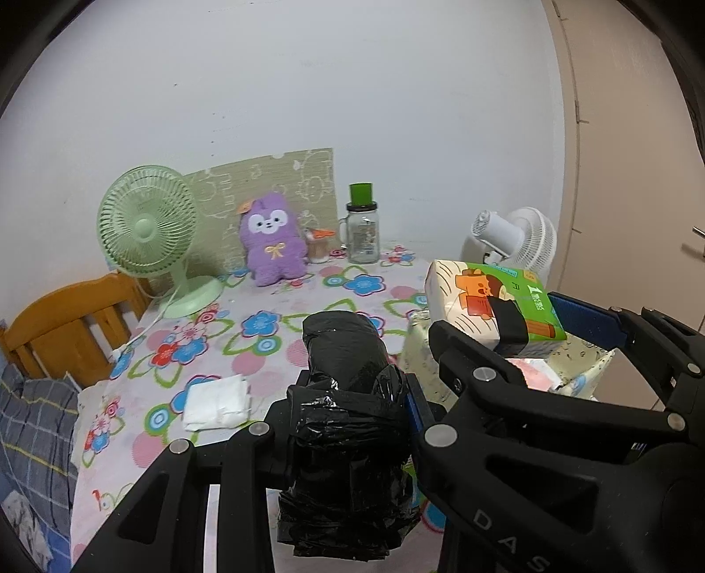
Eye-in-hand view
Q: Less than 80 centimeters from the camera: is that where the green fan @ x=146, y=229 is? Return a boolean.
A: True
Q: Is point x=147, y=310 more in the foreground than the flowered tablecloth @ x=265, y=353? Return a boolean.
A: False
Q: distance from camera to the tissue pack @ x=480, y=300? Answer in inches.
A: Approximately 4.7 inches
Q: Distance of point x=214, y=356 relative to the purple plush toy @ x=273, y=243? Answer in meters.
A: Approximately 0.286 meters
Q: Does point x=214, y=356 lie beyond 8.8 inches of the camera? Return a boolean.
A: True
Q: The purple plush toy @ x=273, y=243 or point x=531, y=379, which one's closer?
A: Point x=531, y=379
